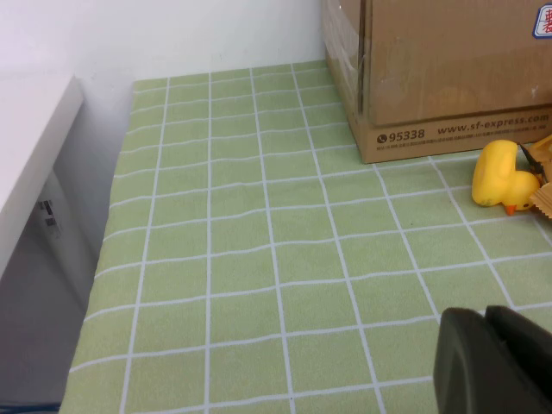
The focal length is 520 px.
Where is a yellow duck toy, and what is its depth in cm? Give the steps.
Pixel: (497, 183)
Endpoints: (498, 203), (517, 149)
Size in the image = sqrt((517 - 498)^2 + (203 - 149)^2) = 57 px
Actual size ≈ 4.3 cm
Distance = focal length * actual size / size in the image = 520 * 4.3 / 57 = 39.2 cm
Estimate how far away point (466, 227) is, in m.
0.388
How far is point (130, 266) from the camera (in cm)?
38.6
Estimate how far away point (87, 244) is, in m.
0.715
